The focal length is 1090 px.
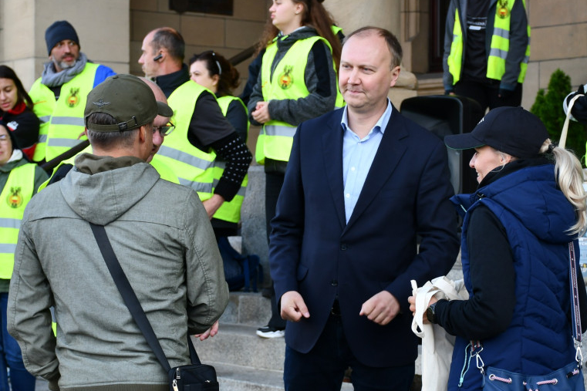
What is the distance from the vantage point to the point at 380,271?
4070mm

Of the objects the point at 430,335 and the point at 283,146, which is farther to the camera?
the point at 283,146

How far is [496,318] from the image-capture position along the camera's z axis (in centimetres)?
335

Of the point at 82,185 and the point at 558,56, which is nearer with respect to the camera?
the point at 82,185

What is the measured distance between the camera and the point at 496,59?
25.3 ft

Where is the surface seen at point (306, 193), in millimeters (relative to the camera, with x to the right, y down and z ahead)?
(51, -6, 4216)

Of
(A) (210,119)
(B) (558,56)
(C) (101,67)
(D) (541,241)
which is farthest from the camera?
(B) (558,56)

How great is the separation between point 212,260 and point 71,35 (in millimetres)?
4663

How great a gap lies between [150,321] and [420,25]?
33.1ft

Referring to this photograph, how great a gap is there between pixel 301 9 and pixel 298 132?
7.90ft

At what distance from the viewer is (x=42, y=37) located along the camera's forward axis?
10.8 meters

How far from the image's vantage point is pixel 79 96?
7.68 metres

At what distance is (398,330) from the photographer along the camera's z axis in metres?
4.07

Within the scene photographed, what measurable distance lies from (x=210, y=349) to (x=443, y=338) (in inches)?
151

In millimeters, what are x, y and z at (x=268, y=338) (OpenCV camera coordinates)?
(-160, 900, 6895)

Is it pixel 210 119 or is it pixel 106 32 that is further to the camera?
pixel 106 32

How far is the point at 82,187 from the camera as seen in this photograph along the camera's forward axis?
11.5 feet

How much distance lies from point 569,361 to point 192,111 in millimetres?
3377

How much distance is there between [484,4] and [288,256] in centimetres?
418

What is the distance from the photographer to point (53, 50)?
7.90 m

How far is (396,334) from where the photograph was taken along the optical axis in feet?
13.3

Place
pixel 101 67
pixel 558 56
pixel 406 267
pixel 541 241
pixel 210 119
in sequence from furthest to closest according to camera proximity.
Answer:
pixel 558 56, pixel 101 67, pixel 210 119, pixel 406 267, pixel 541 241

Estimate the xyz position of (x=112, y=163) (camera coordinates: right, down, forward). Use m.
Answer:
(-0.58, -0.10, 3.52)
